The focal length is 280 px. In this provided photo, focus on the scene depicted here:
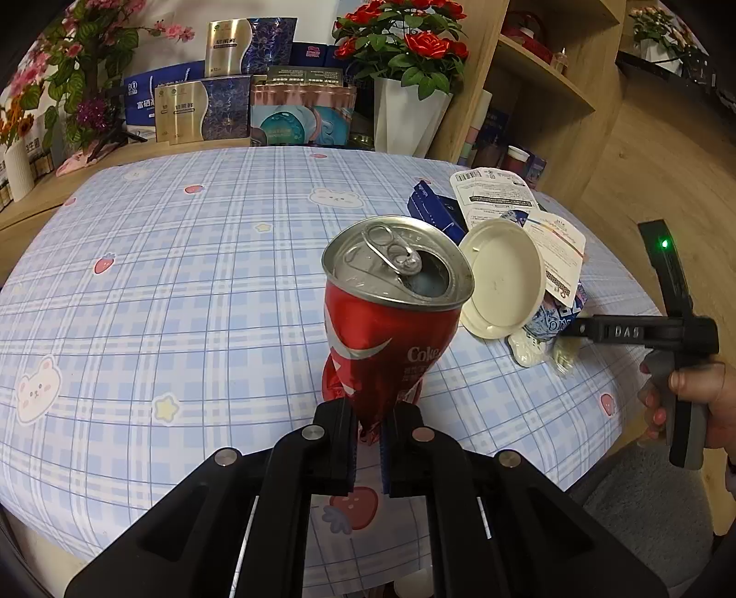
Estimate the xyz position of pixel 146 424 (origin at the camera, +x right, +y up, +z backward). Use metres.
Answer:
(-0.127, -0.069, -0.116)

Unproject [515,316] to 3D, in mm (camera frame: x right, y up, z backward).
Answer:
(108, -8, -183)

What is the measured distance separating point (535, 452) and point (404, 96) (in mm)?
605

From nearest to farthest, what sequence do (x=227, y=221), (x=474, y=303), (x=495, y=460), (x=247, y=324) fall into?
(x=495, y=460)
(x=247, y=324)
(x=474, y=303)
(x=227, y=221)

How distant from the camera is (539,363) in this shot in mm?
212

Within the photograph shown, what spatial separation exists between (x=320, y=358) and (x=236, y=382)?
5.6cm

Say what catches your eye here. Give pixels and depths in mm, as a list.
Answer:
- lid [501, 280]: 195 mm
- blue checked cloth [183, 285]: 191 mm
- crushed red Coke can [391, 322]: 78 mm

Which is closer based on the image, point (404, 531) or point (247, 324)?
point (404, 531)

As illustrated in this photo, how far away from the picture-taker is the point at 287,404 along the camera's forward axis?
15.1cm

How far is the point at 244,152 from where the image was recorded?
41.2cm

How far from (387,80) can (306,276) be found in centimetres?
49.3

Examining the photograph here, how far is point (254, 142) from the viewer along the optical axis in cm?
45.8

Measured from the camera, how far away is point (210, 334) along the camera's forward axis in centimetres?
17.0

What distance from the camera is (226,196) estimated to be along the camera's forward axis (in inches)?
11.53

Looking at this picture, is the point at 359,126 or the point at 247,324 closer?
the point at 247,324

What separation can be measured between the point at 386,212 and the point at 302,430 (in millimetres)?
296

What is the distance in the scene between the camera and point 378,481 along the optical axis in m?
0.130

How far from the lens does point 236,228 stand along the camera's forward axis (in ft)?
0.829
